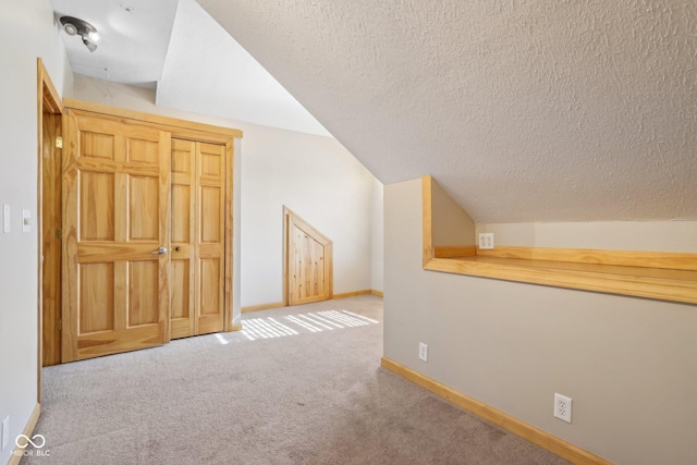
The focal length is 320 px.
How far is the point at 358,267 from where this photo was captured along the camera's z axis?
18.4ft

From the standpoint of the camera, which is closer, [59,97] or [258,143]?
[59,97]

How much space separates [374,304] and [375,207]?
1.75 metres

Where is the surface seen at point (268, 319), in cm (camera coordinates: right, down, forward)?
(-99, 108, 399)

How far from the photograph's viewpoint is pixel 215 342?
3.12m

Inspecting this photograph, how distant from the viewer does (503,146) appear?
1609mm

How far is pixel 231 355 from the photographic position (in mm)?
2793

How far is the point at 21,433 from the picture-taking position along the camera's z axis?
1520 millimetres

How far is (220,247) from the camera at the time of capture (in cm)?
340

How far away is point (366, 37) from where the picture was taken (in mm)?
1475

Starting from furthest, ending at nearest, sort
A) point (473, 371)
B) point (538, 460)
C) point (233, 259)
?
point (233, 259) → point (473, 371) → point (538, 460)

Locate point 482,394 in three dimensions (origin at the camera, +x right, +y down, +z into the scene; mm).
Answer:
(776, 936, 1864)

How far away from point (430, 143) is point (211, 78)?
8.21 feet

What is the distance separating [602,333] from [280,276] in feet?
12.8

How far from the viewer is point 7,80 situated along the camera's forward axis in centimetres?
138

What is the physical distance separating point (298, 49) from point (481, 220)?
5.52ft

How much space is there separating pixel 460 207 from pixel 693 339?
139 centimetres

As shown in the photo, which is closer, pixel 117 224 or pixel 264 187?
pixel 117 224

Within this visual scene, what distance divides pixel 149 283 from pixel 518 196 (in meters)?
3.10

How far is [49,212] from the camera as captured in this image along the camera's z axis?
8.45ft

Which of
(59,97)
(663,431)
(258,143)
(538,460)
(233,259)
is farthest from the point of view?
(258,143)

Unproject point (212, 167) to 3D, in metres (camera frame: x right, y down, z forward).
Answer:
(-1.41, -0.68, 3.36)

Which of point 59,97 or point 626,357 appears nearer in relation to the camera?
point 626,357
